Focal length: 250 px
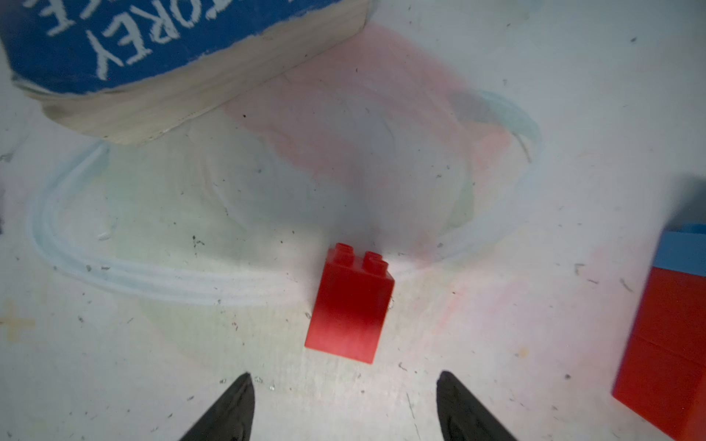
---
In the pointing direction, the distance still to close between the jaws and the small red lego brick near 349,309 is 2 cm.
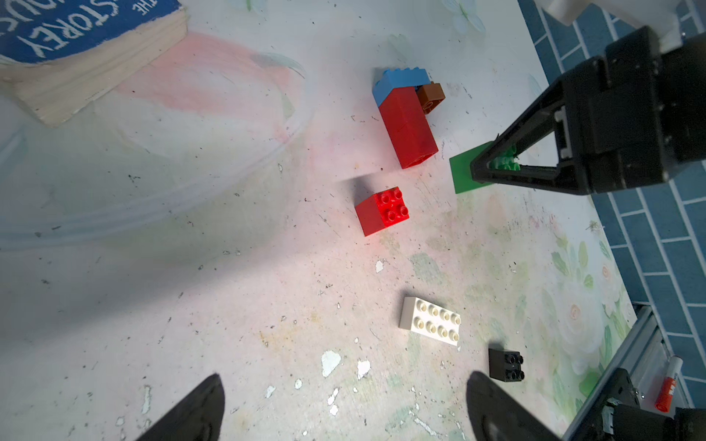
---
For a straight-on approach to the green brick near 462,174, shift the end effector 11 cm to the right and 3 cm up.
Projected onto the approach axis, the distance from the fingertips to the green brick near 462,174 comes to 16 cm.
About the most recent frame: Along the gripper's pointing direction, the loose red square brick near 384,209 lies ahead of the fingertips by 15 cm.
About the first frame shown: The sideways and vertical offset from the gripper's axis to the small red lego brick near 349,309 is 0 cm to the right and 1 cm up.
